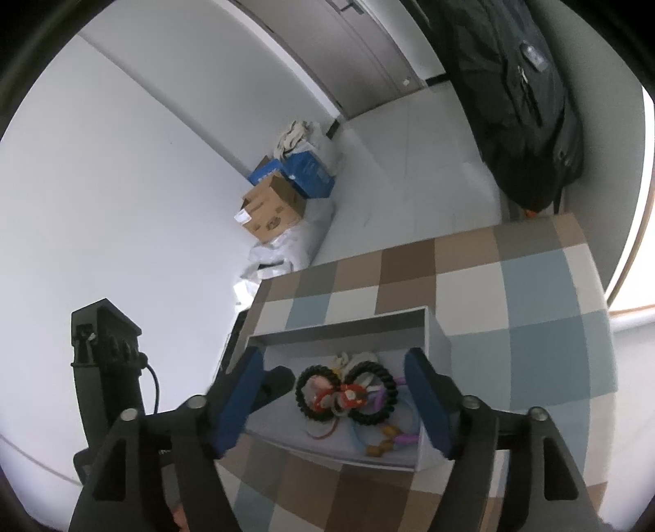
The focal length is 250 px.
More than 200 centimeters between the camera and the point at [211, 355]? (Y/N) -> N
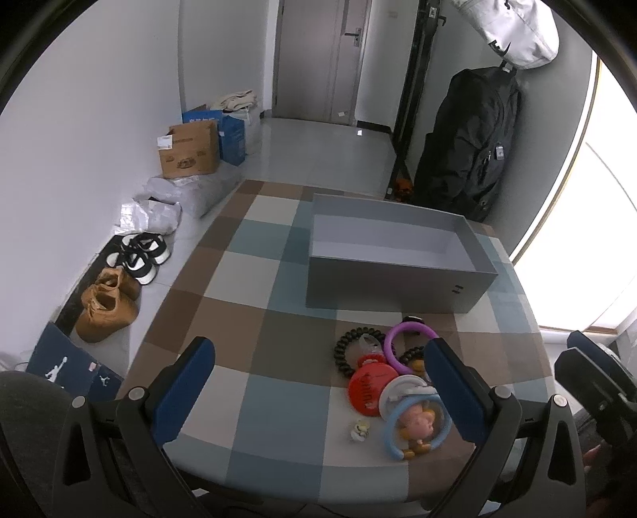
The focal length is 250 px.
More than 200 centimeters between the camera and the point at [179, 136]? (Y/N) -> N
